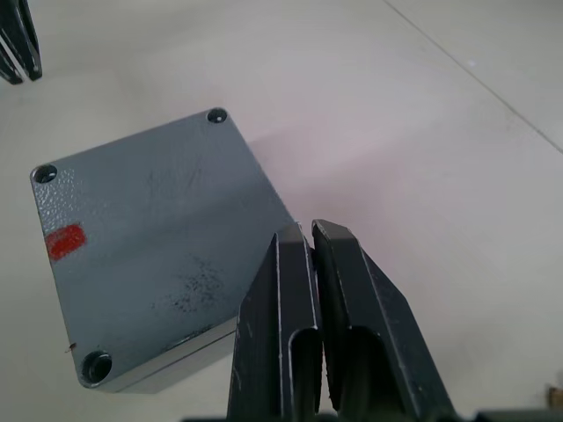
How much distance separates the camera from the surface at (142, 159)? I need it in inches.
Depth: 4.7 inches.
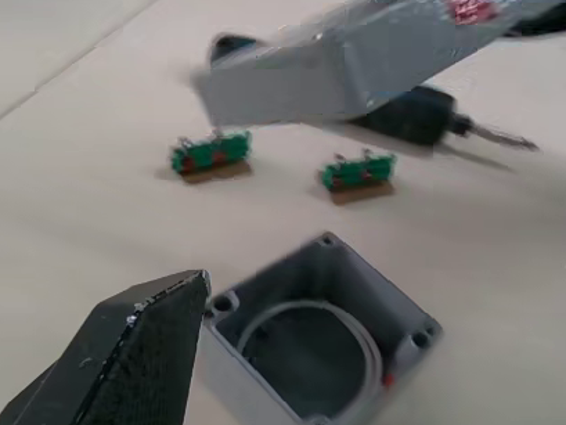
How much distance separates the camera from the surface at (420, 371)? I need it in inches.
Depth: 9.7 inches.
